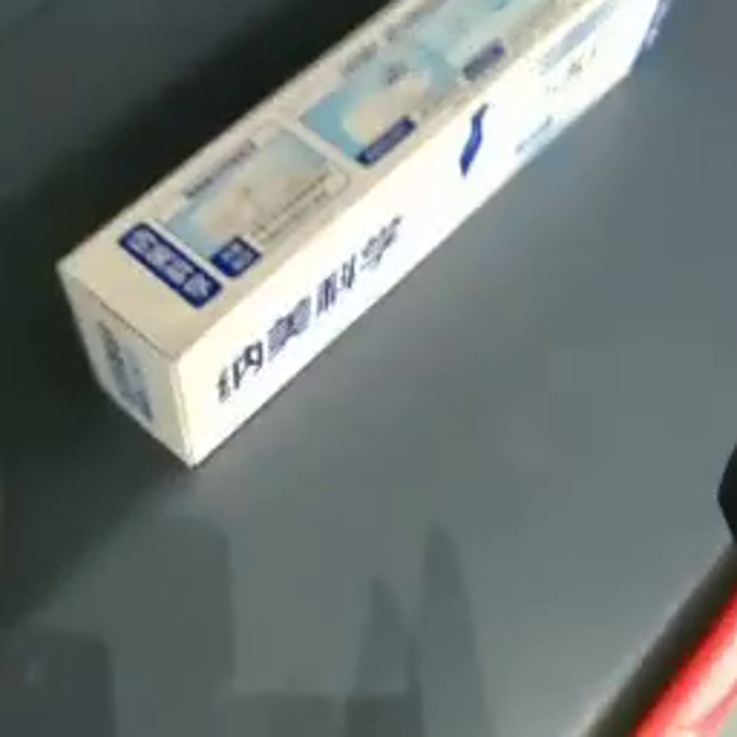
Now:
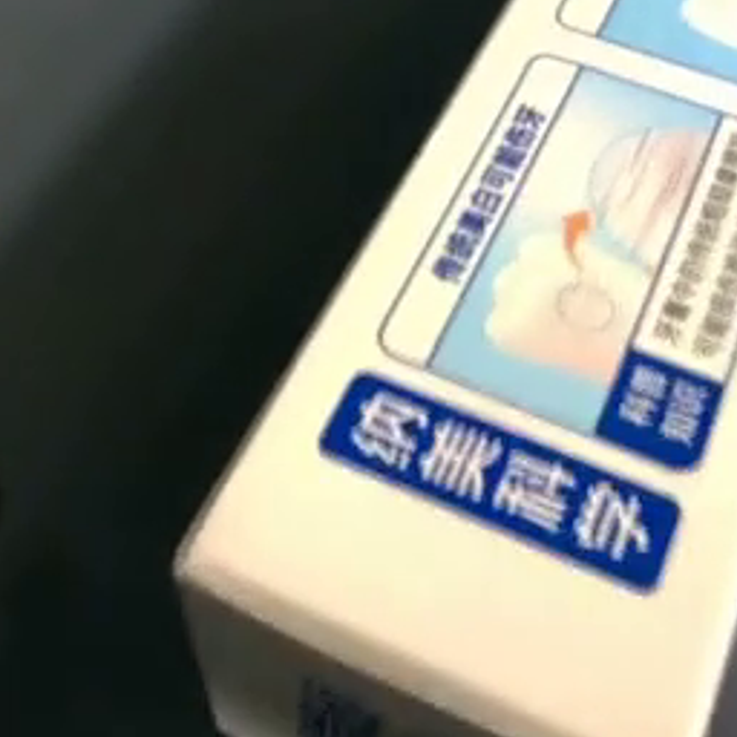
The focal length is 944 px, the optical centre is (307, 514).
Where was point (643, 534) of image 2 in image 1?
[206, 291]
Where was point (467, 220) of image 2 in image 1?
[205, 179]
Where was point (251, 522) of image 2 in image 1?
[86, 260]
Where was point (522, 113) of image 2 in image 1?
[249, 144]
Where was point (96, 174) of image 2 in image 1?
[146, 124]
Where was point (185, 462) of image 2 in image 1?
hidden
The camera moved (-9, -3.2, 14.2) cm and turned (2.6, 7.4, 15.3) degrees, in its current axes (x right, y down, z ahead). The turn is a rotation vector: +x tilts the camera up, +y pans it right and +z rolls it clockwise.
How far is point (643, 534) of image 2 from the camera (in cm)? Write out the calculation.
Same point in image 1: (206, 291)
Lens distortion: small
Without the rotation = (206, 291) rotated by (-2.6, -7.4, -15.3) degrees = (32, 381)
Shift in x = 32 - 643 = -611 px
Pixels from centre = 32 - 307 = -275 px
Depth = (focal length * move right - pixels from centre * move ahead) / shift = (944 * (-9) - (-275) * 14.2) / (-611) = (-8496 - (-3905)) / (-611) = -4591 / (-611) = 7.5 cm
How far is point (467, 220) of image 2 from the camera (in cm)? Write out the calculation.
Same point in image 1: (205, 179)
Lens distortion: small
Without the rotation = (205, 179) rotated by (-2.6, -7.4, -15.3) degrees = (2, 273)
Shift in x = 2 - 467 = -465 px
Pixels from centre = 2 - 307 = -305 px
Depth = (focal length * move right - pixels from centre * move ahead) / shift = (944 * (-9) - (-305) * 14.2) / (-465) = (-8496 - (-4331)) / (-465) = -4165 / (-465) = 9.0 cm
